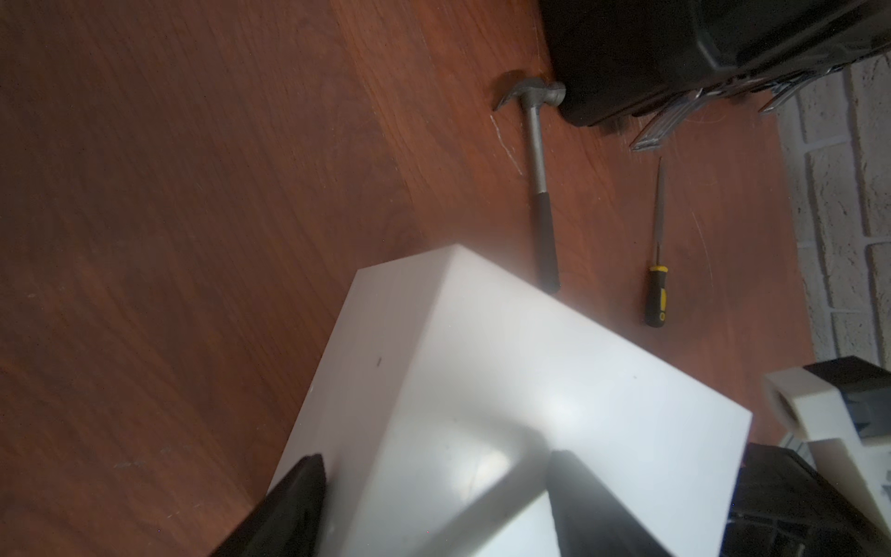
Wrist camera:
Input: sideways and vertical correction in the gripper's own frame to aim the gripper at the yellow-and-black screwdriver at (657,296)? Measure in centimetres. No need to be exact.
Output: 23 centimetres right and 7 centimetres down.
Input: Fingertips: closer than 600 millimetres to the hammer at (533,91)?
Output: Yes.
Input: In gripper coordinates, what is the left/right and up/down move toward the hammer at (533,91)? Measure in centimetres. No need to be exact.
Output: 8 centimetres right and 10 centimetres up.
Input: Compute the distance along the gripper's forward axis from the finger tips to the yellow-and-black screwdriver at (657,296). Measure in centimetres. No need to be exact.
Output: 23 centimetres.
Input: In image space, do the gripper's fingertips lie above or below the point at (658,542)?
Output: Above.
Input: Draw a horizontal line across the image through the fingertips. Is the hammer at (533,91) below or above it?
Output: Above.
